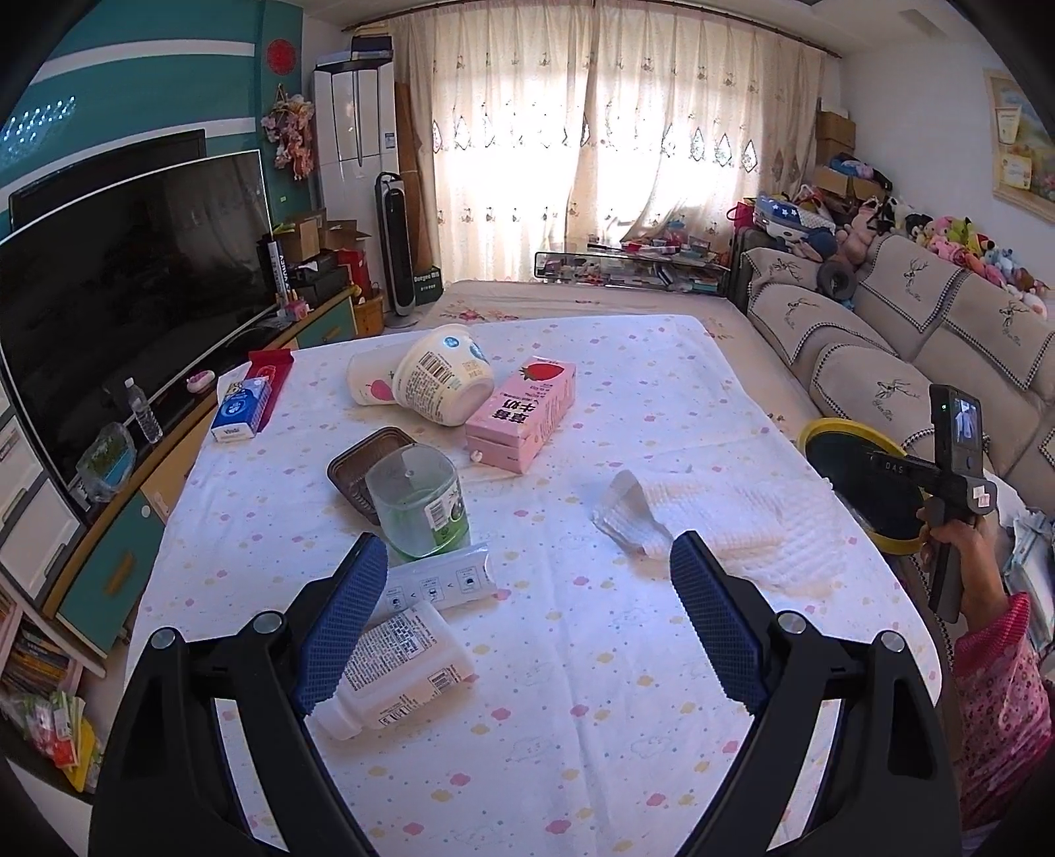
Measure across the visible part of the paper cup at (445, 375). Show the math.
Actual span ≈ 7.8 cm
Edges: (413, 410), (475, 344)
Span in pixels = √((475 - 413)² + (410 - 344)²) = 91 px
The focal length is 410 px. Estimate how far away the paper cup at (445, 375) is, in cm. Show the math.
Distance from the camera = focal length × actual span / span in pixels = 410 × 7.8 / 91 = 35.1 cm
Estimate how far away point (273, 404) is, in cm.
40.3
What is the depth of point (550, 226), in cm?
259.9
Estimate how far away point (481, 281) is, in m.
2.542
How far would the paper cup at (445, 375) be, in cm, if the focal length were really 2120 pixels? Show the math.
Distance from the camera = focal length × actual span / span in pixels = 2120 × 7.8 / 91 = 181.7 cm
